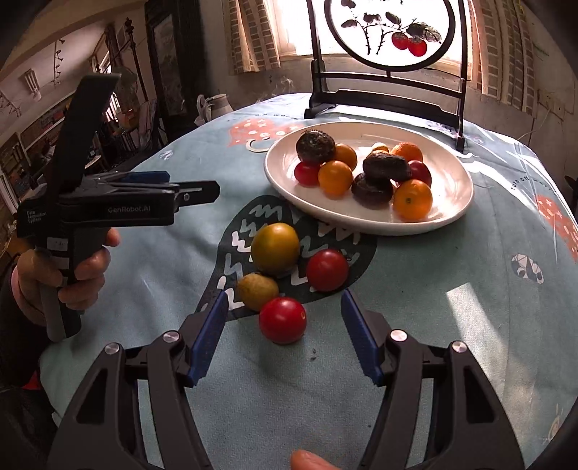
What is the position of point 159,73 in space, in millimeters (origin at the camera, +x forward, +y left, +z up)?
(1228, 1036, 1321)

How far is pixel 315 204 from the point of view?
22.2 cm

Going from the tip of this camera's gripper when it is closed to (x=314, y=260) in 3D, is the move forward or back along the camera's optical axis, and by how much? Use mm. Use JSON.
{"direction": "forward", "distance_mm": 27}

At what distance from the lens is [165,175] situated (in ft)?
0.729

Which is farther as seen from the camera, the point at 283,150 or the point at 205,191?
the point at 283,150

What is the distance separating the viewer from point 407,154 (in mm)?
211

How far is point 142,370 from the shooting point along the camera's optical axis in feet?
0.191

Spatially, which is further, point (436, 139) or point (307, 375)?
point (436, 139)

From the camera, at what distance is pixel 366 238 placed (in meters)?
0.177

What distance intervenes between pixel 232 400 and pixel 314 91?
0.567 metres

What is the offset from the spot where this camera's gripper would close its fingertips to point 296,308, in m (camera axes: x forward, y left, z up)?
(0.002, -0.005, -0.008)

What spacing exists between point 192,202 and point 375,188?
0.160 m

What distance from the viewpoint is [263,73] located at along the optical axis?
1.087m

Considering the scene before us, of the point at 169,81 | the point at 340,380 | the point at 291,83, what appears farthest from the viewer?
the point at 169,81

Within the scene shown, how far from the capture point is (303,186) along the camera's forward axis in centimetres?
24.5

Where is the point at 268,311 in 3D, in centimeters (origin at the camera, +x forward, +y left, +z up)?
(13.0, 1.1, -4.6)

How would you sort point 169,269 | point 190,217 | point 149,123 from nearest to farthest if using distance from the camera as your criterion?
1. point 169,269
2. point 190,217
3. point 149,123

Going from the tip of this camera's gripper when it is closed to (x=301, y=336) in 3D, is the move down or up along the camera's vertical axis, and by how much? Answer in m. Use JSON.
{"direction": "down", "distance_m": 0.031}

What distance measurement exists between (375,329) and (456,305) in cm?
10.2

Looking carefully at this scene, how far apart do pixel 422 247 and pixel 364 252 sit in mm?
55

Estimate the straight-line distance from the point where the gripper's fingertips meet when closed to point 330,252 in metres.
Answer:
0.048

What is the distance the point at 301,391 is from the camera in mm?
112

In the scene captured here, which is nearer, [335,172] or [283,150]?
[335,172]

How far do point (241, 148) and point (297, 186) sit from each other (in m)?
0.171

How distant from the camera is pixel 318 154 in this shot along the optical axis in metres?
0.213

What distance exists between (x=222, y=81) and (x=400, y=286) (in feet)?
5.520

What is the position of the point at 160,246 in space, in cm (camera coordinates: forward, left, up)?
(22.0, 14.1, -1.2)
